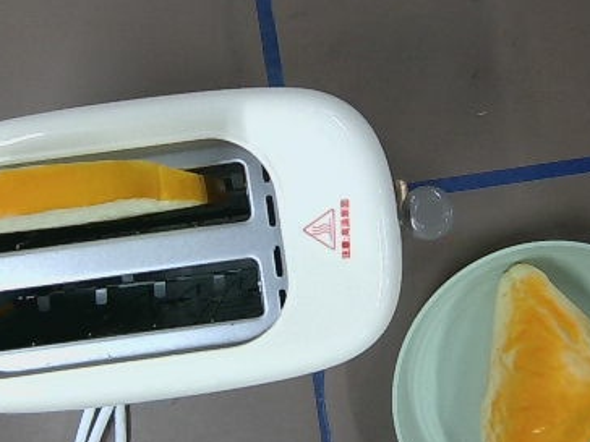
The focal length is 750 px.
Going by depth from the camera, is the white rounded two-slot plastic toaster at pixel (342, 306) the nearer one relative to the point at (461, 76)? True or false?
true
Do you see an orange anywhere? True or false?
false
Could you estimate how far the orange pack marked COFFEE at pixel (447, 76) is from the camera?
orange pack marked COFFEE not visible
What depth would a depth sensor at the camera report for the point at (466, 386)?
approx. 49.4 centimetres
closer to camera: the small round knob or the point at (287, 72)?
the small round knob
What distance is the pale green round plate at pixel (436, 421) from the camera at?
approx. 49.4 centimetres
